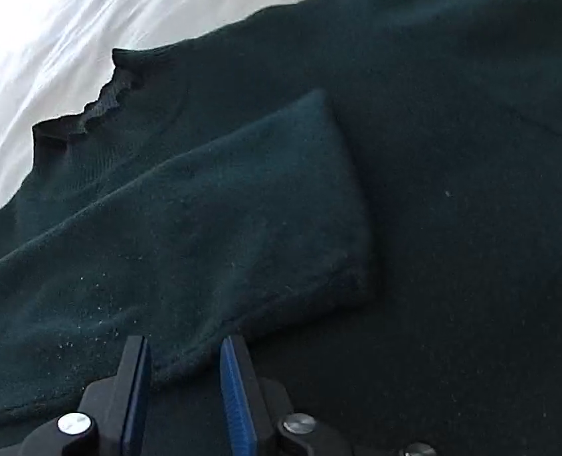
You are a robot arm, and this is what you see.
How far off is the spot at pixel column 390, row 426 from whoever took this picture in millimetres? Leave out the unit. 120
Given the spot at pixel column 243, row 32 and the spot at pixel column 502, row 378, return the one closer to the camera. spot at pixel column 502, row 378
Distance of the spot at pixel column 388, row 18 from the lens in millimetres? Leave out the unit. 179
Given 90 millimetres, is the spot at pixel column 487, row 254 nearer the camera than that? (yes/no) no
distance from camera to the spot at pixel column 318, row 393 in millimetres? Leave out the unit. 135
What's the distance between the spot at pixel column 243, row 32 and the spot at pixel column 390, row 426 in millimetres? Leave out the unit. 210
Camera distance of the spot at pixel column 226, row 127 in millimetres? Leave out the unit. 205
